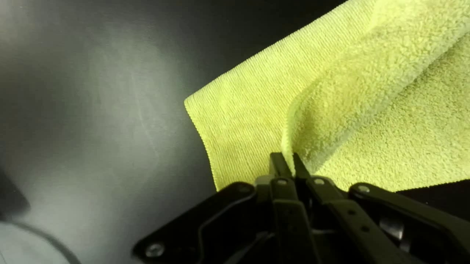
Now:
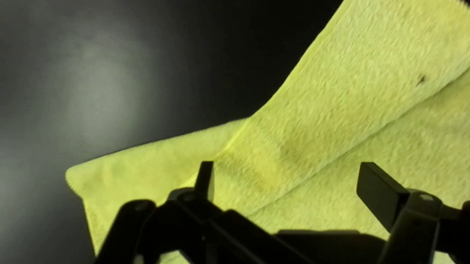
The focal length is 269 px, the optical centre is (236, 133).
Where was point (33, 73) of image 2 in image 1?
[130, 26]
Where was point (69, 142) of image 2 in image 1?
[179, 87]
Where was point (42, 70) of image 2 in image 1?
[137, 19]
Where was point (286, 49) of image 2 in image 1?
out of view
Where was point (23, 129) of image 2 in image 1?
[132, 90]
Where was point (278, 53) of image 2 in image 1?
out of view
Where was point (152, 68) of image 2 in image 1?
out of view
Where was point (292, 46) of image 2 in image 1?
out of view
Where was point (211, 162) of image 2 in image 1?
on the gripper
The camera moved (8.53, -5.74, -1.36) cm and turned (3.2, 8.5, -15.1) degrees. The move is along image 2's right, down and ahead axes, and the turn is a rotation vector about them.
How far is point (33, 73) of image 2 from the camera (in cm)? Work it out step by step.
Same point in image 1: (130, 26)
Lens distortion: small
With the camera's turn undone = (130, 26) rotated by (-3.2, -8.5, 15.1) degrees = (116, 7)
Shift in x = 116 - 33 = 83 px
Pixels from centre = 116 - 236 = -120 px
Depth = (focal length * move right - pixels from centre * move ahead) / shift = (269 * 8.53 - (-120) * (-1.36)) / 83 = (2294.57 - 163.2) / 83 = 2131.37 / 83 = 25.7 cm
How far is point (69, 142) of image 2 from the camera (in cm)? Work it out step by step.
Same point in image 1: (179, 87)
Lens distortion: small
With the camera's turn undone = (179, 87) rotated by (-3.2, -8.5, 15.1) degrees = (150, 82)
Shift in x = 150 - 69 = 81 px
Pixels from centre = 150 - 236 = -86 px
Depth = (focal length * move right - pixels from centre * move ahead) / shift = (269 * 8.53 - (-86) * (-1.36)) / 81 = (2294.57 - 116.96) / 81 = 2177.61 / 81 = 26.9 cm
